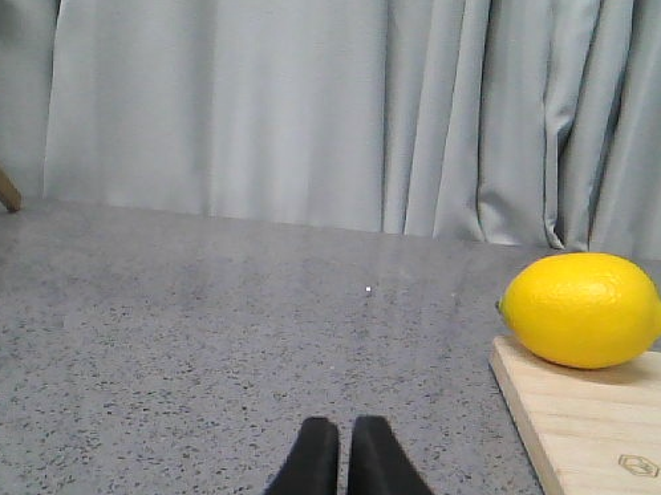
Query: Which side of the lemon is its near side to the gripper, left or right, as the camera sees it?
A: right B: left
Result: B
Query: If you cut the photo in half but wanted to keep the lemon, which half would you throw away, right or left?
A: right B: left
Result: B
